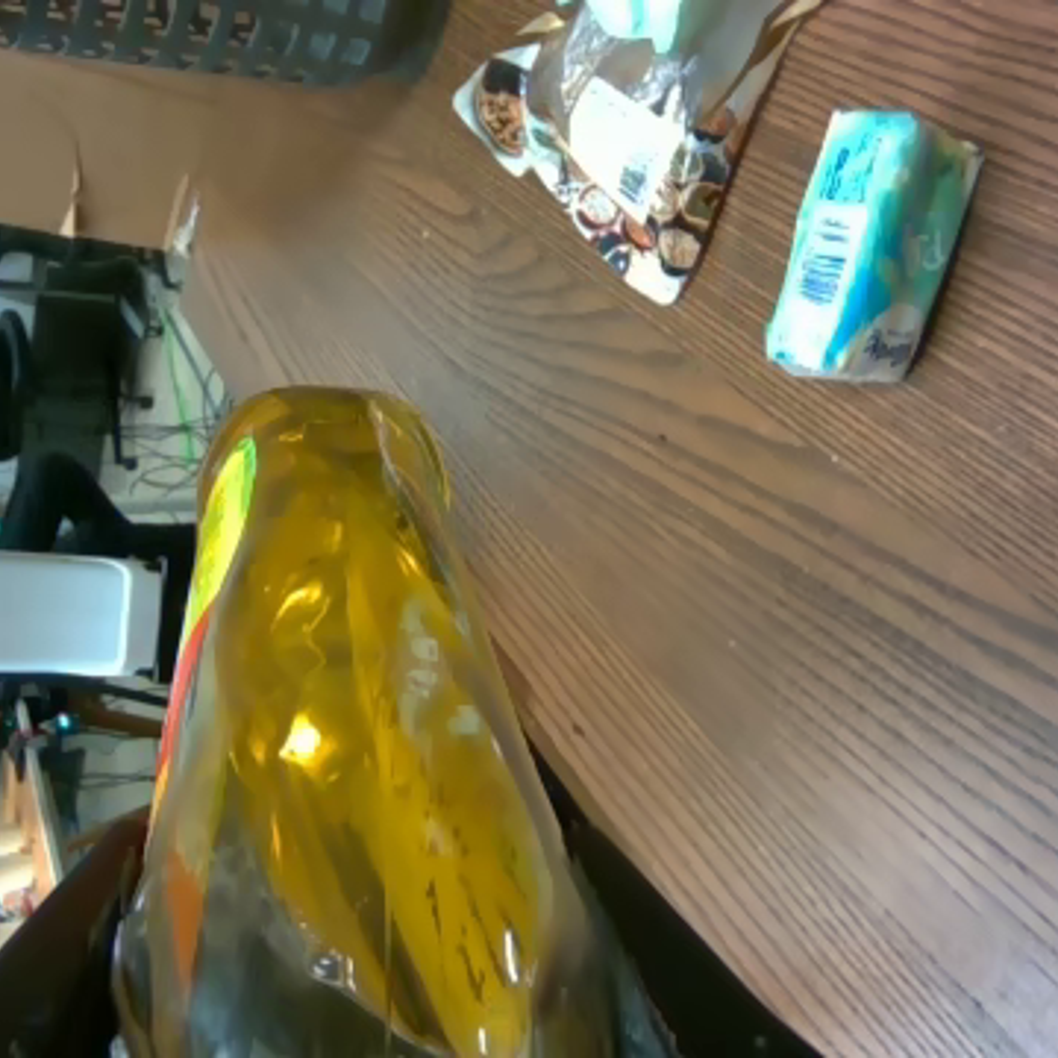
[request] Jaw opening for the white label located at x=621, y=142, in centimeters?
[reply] 3.4 cm
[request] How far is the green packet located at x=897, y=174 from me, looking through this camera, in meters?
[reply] 0.265 m
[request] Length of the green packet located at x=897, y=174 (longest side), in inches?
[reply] 2.9 in
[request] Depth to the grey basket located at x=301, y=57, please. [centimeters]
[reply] 53.0 cm
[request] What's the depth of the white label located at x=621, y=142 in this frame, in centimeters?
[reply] 37.3 cm
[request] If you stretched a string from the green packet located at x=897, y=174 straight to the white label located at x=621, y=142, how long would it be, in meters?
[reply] 0.131 m
